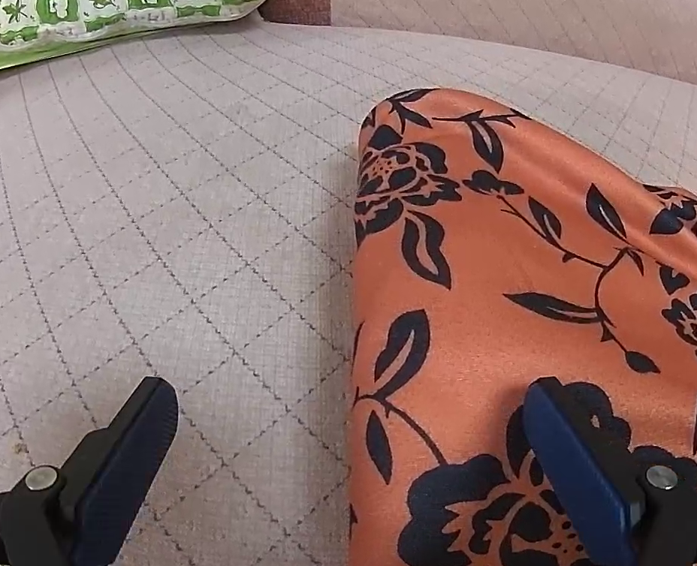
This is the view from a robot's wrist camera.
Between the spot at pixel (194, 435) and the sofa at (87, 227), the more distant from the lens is the sofa at (87, 227).
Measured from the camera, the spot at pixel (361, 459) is 13 centimeters away.
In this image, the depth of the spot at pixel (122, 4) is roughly 35 centimeters.
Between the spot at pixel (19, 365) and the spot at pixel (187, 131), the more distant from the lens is the spot at pixel (187, 131).
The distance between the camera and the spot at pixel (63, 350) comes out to 18 centimeters.
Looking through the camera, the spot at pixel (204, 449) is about 16 centimeters away.
